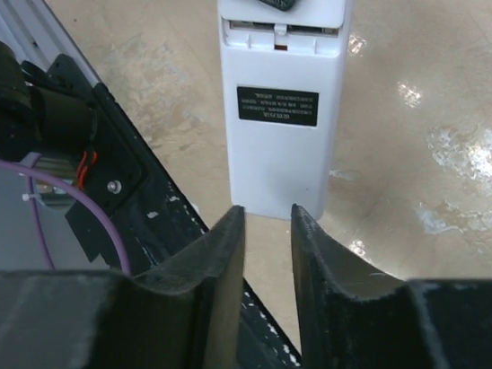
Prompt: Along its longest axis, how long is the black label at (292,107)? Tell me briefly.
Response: Measured along its longest side, the black label at (292,107) is about 4 centimeters.

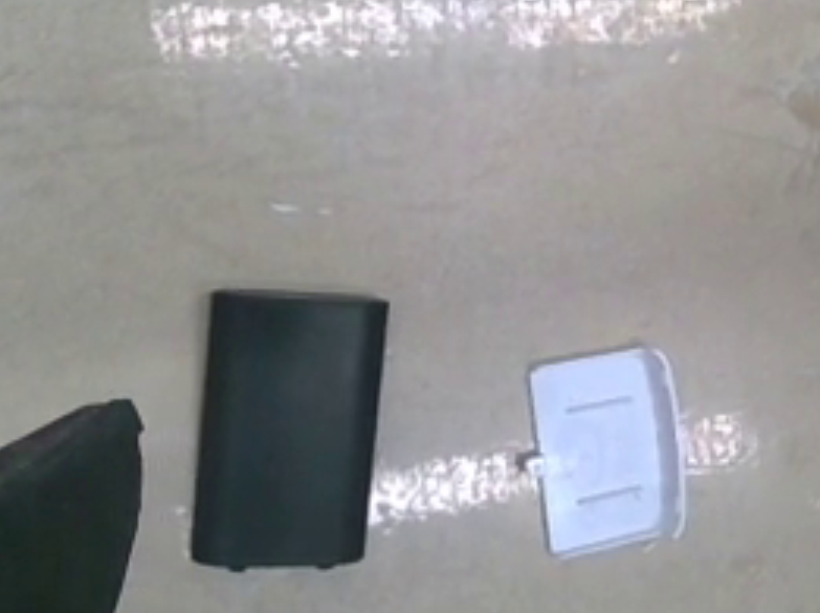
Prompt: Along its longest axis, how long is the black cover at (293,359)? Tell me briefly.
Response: Measured along its longest side, the black cover at (293,359) is about 6 centimeters.

